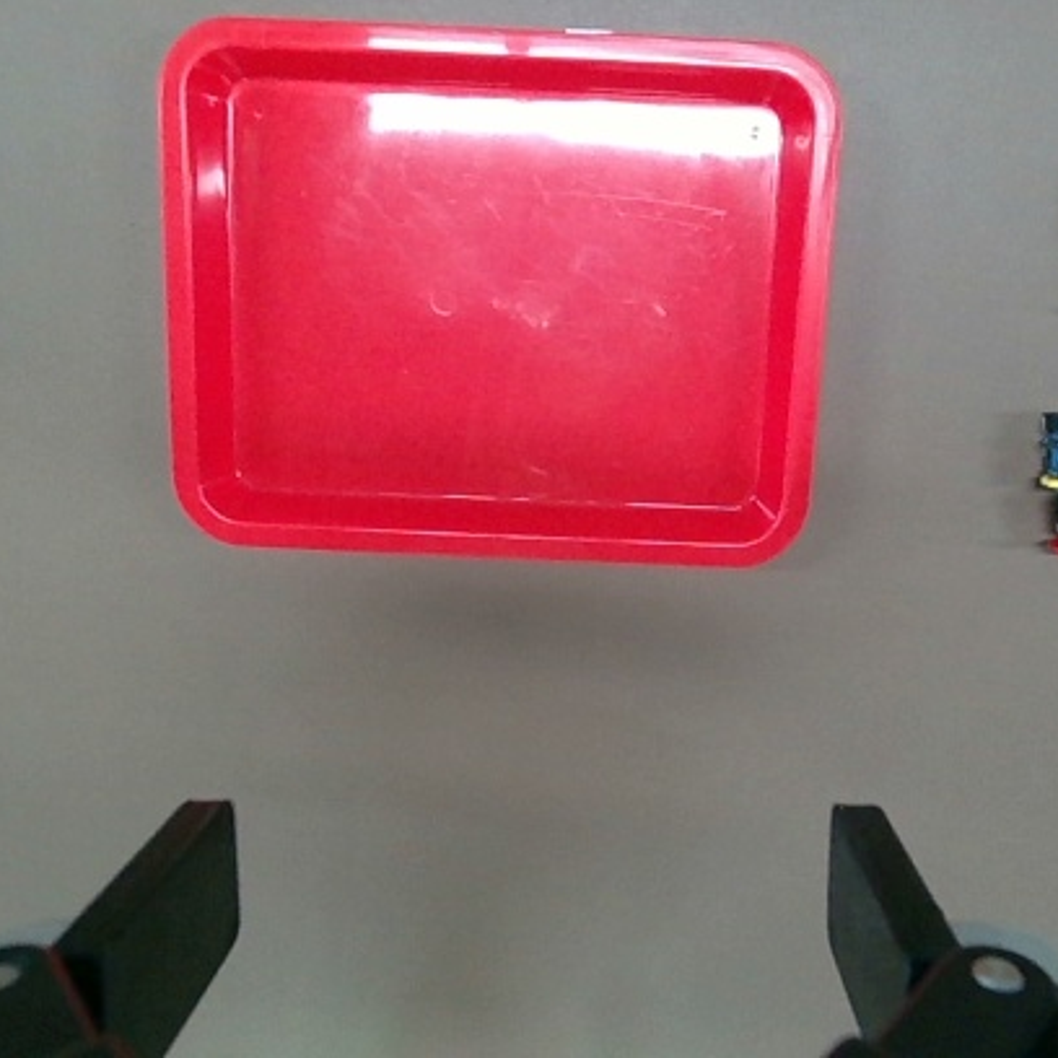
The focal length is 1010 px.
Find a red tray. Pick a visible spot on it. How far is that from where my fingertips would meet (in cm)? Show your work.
Where the fingertips would meet: pixel (536, 826), depth ~ 16.4 cm
Red tray: pixel (499, 278), depth ~ 52.6 cm
Ahead = object depth - fingertip depth = 52.6 - 16.4 = 36.2 cm
Right of the fingertips ~ -4.2 cm
Down from the fingertips ~ -15.0 cm
Total distance = sqrt(ahead**2 + right**2 + down**2) = sqrt(36.2**2 + (-4.2)**2 + (-15.0)**2) = 39.4 cm
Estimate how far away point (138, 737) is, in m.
0.576
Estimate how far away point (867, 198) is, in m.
0.523
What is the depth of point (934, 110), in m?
0.514
